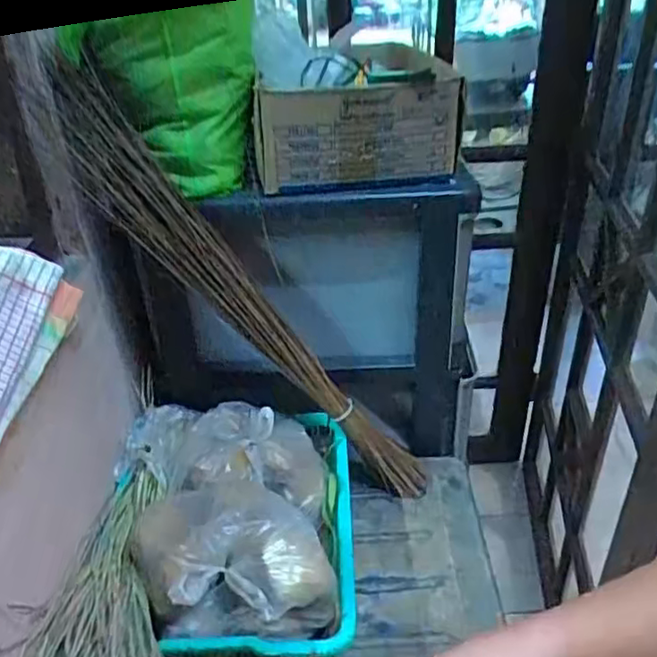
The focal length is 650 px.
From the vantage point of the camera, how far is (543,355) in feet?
5.80

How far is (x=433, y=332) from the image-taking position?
0.98 m

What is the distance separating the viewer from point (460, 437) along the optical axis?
3.281 feet

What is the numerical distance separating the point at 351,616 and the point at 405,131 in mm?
574

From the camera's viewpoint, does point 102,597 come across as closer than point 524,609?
Yes

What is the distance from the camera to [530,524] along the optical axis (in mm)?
1759

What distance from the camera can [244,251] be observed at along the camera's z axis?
2.923 ft

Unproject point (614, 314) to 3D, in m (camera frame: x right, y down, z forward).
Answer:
(0.500, -0.024, 1.133)

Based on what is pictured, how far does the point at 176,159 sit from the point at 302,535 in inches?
18.97

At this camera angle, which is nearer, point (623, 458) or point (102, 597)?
point (102, 597)

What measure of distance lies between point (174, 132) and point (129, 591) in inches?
21.31

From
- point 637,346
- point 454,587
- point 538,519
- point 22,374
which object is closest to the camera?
point 22,374

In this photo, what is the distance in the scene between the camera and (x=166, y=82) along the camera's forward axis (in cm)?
77.1

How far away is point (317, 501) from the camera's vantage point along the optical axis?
82.9 centimetres

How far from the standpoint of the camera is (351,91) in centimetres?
80.2

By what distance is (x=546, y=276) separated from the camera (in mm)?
1646

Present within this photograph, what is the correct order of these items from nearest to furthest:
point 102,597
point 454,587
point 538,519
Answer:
point 102,597, point 454,587, point 538,519

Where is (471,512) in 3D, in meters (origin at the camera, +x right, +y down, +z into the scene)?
(0.207, 0.267, 0.940)

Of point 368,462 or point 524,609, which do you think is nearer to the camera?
point 368,462

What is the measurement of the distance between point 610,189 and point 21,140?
954mm

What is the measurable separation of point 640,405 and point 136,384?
0.91 metres

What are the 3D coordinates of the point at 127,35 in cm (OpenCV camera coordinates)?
(-22.7, -33.1, 73.3)

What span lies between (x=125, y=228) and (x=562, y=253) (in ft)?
3.84
